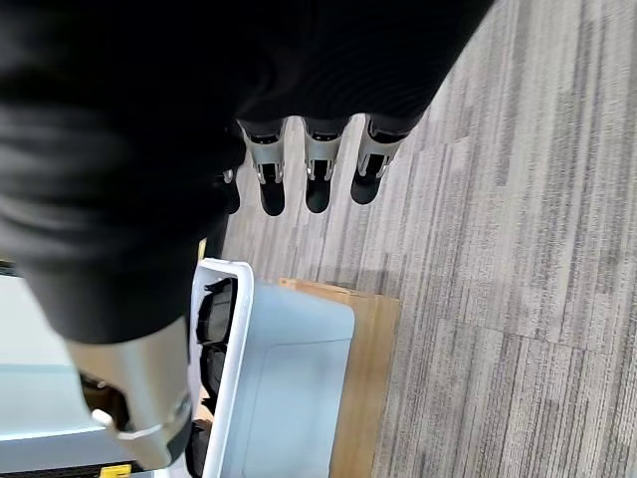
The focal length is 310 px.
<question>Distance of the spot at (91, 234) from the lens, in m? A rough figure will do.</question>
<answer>0.05 meters</answer>
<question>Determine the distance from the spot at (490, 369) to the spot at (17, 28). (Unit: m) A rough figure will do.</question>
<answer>0.65 meters</answer>
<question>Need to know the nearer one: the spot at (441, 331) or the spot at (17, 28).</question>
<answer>The spot at (17, 28)</answer>
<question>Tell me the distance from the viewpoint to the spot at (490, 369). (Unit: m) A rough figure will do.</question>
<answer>0.54 meters</answer>
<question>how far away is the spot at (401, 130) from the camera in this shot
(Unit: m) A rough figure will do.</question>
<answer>0.11 meters</answer>
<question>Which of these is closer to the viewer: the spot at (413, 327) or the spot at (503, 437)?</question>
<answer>The spot at (503, 437)</answer>
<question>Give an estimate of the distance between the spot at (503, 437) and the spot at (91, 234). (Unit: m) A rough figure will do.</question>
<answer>0.65 meters</answer>
